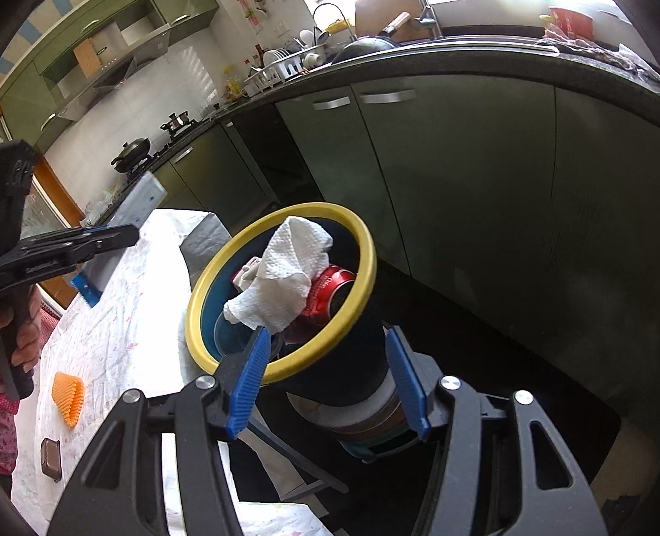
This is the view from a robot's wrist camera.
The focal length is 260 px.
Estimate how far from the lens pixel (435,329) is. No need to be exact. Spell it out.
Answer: thirty-one inches
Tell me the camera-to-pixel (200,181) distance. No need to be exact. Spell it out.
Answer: fifty-eight inches
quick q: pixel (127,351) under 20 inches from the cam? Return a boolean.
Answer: true
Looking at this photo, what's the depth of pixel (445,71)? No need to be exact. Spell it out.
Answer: eleven inches
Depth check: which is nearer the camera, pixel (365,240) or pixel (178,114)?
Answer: pixel (365,240)
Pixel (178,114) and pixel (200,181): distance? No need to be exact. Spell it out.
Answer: thirty inches
